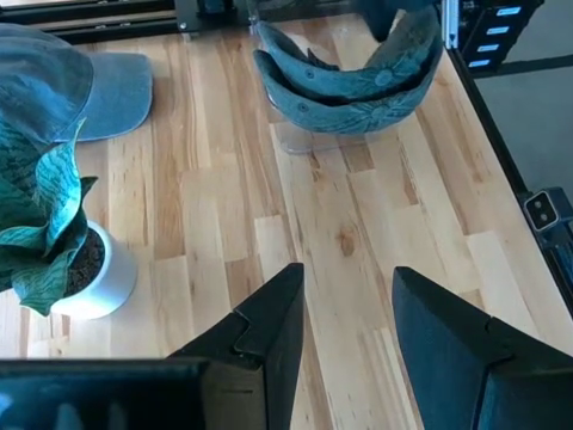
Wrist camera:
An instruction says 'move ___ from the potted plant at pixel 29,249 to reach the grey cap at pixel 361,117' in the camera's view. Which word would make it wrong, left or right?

left

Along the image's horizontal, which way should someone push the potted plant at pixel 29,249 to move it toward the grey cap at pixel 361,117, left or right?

right

